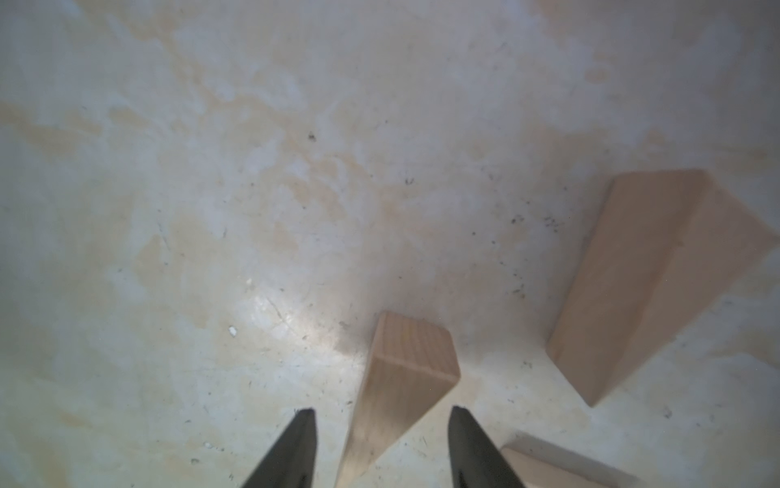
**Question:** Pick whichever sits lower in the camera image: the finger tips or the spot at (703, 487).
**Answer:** the spot at (703, 487)

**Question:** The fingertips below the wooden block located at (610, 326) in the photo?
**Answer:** yes

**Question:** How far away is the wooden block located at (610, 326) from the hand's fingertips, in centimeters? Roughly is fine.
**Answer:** 7

